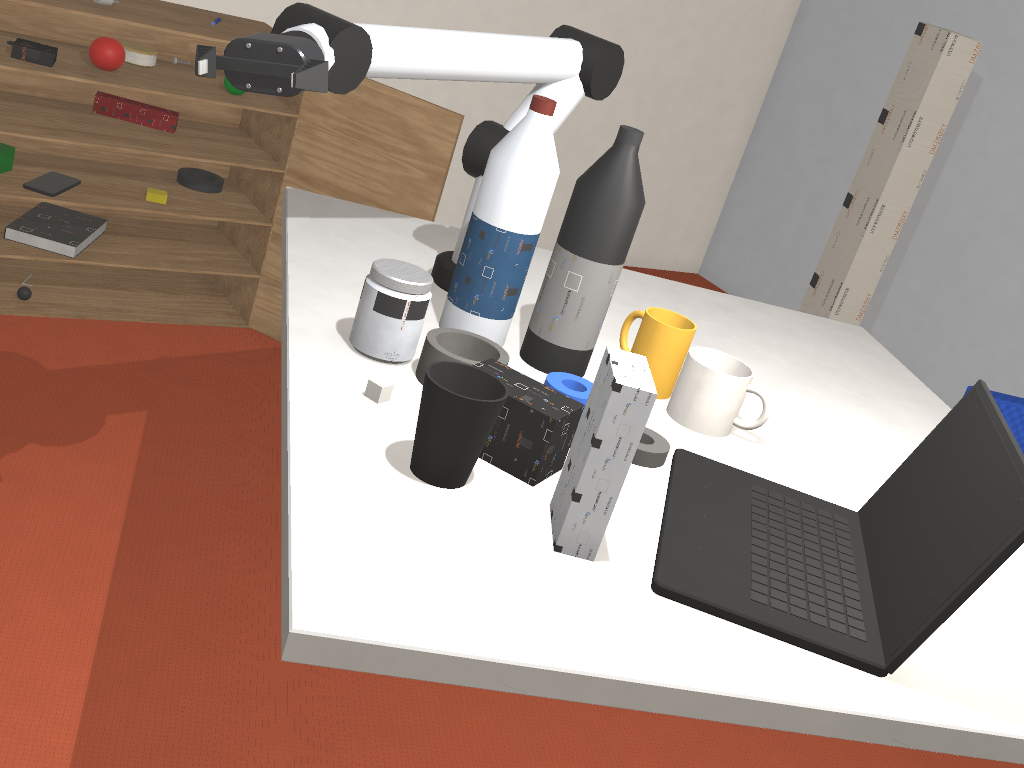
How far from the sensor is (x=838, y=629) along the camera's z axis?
1.130m

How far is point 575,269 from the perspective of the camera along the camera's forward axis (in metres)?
1.481

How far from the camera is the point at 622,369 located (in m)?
1.097

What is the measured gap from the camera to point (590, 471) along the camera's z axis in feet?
3.599

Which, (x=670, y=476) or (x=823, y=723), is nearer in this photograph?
(x=823, y=723)

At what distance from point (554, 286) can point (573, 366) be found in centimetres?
10.5

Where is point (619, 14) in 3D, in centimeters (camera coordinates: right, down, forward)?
(35.3, -121.5, 404.9)

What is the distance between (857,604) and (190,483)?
4.733 feet

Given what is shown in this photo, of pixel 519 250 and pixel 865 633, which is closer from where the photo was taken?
pixel 865 633

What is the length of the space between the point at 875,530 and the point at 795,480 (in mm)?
159

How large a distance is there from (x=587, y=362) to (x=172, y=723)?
76.9cm

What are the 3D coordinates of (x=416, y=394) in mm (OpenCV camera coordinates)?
(-105, 12, 1355)

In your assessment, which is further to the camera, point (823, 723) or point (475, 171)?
point (475, 171)

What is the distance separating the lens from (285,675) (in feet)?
6.141

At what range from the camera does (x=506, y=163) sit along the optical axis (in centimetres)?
145.9

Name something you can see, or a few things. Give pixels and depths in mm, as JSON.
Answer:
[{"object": "bottle", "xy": [587, 260], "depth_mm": 1474}, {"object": "jar", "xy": [391, 311], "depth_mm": 1377}]

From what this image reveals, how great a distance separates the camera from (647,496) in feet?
4.252

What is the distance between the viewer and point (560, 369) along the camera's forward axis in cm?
152.8
